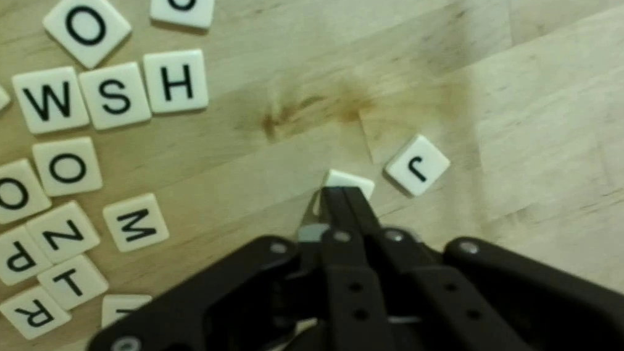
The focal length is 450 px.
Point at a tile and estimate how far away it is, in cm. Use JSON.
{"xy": [84, 23], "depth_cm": 13.4}
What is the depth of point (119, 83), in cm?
14.2
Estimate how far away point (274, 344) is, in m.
0.119
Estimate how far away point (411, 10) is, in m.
0.153
